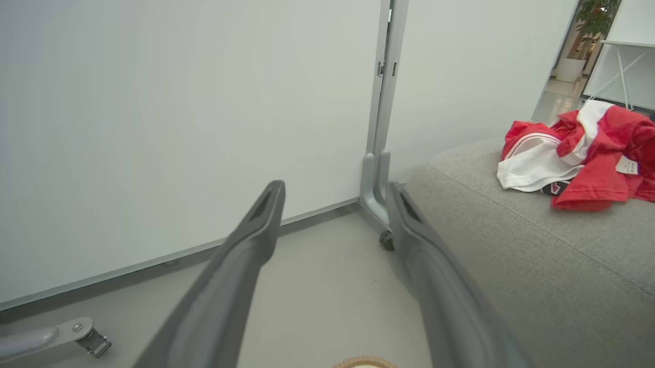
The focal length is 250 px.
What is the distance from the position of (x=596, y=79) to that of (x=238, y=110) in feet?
14.439

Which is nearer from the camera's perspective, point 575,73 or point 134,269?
point 134,269

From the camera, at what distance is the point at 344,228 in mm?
825

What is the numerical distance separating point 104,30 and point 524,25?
1.228 meters

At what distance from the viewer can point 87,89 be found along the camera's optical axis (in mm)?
402

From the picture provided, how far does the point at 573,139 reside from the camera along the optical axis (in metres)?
0.359

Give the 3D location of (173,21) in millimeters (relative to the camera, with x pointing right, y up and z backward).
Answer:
(-268, 268, -420)

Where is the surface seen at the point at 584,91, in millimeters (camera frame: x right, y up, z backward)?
(3305, 1103, -3068)

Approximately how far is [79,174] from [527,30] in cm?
139.5

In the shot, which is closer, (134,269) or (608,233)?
(608,233)

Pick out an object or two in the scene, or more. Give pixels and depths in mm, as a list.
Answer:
- seat [512, 245]: 381 mm
- pale wall panel [179, 128]: 499 mm
- upright metal post [383, 101]: 732 mm
- clothing [579, 158]: 356 mm

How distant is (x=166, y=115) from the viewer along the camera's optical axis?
478mm

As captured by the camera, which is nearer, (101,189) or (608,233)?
(608,233)

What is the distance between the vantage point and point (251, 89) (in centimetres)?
53.5

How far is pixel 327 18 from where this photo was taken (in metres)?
0.545

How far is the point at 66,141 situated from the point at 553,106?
4.057 m

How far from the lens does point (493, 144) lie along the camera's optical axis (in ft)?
1.873

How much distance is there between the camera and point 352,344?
0.515m
